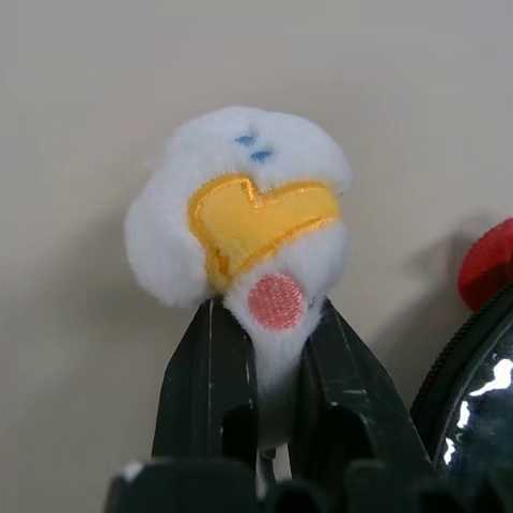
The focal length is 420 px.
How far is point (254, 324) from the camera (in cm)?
7.1
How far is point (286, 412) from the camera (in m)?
0.072
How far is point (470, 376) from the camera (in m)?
0.112
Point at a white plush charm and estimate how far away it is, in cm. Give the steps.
Position in the image: (236, 216)
Edge pixels: (125, 232), (324, 295)
Size in pixels = √((324 - 125)² + (295 - 232)²) = 209 px
True size ≈ 4.2 cm
Depth = focal length · true size / size in pixels = 420 · 4.2 / 209 = 8.4 cm
